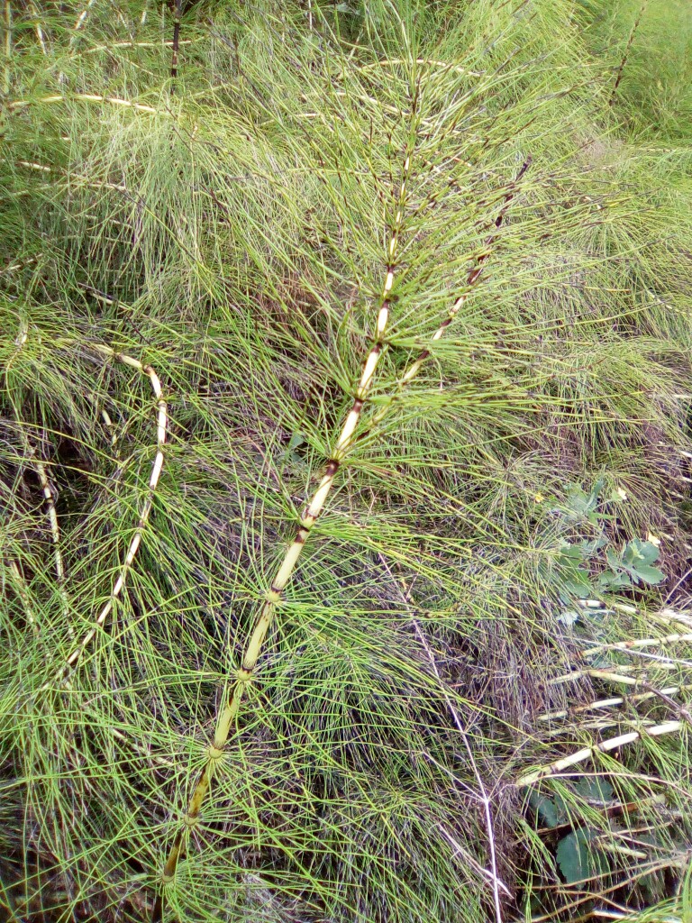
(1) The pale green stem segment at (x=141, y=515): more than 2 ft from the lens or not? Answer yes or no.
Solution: Yes.
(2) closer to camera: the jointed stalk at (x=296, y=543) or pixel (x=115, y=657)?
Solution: The jointed stalk at (x=296, y=543).
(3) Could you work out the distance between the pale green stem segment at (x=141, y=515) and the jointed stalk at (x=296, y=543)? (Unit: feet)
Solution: About 1.2 ft.
